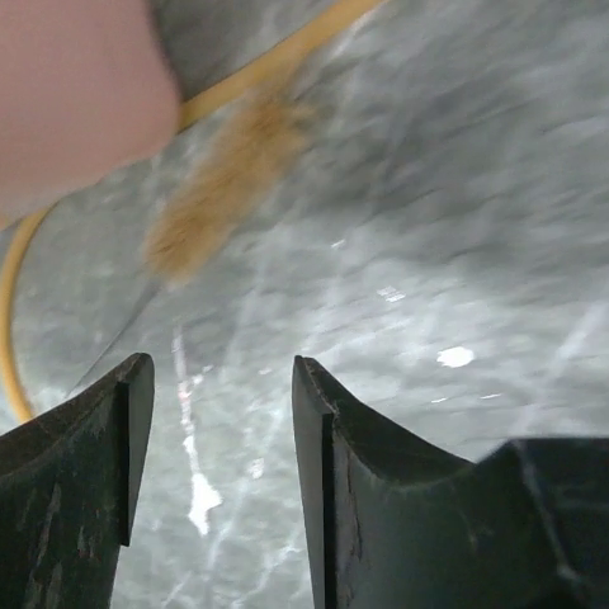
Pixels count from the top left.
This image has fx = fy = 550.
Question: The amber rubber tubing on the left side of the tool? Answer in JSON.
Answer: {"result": false}

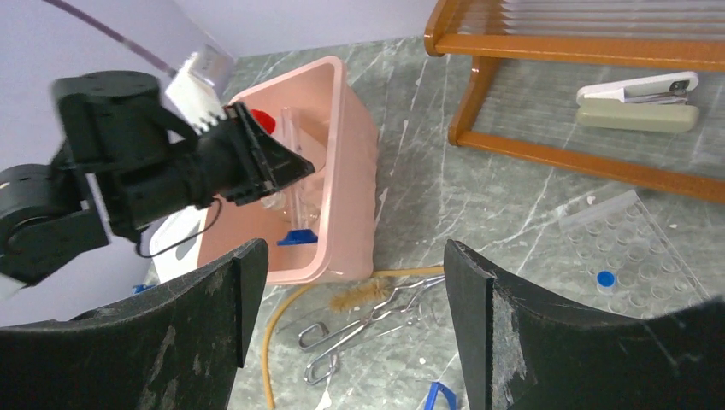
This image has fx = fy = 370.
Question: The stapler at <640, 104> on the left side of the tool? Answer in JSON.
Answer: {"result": false}

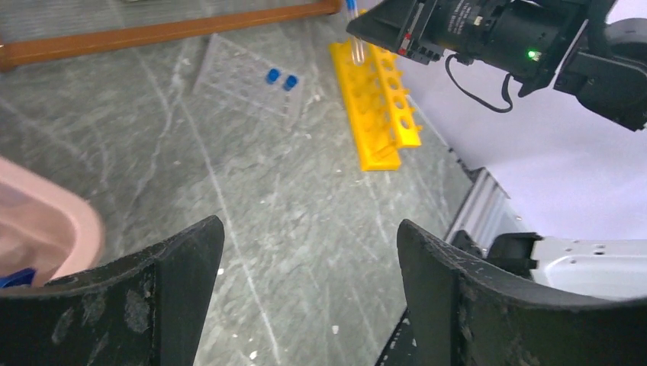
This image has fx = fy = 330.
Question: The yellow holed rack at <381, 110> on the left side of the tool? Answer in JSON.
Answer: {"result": false}

